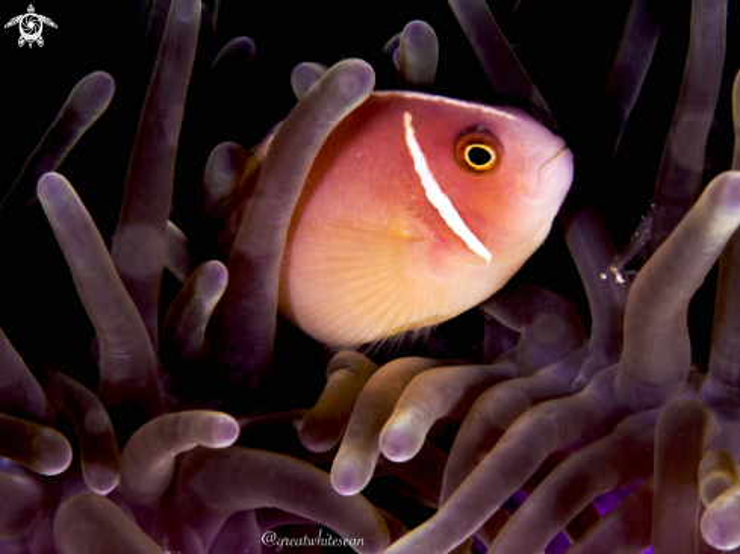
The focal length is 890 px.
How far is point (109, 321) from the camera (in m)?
0.08
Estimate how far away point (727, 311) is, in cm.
8.1
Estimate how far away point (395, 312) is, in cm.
10.0
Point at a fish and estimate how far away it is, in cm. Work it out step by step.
Pixel: (416, 215)
Opposite edges: (280, 300), (550, 130)
Size in the image = √((550 - 280)² + (300 - 130)²) = 319 px
True size ≈ 3.5 cm
Depth = focal length · true size / size in the image = 890 · 3.5 / 319 = 9.8 cm
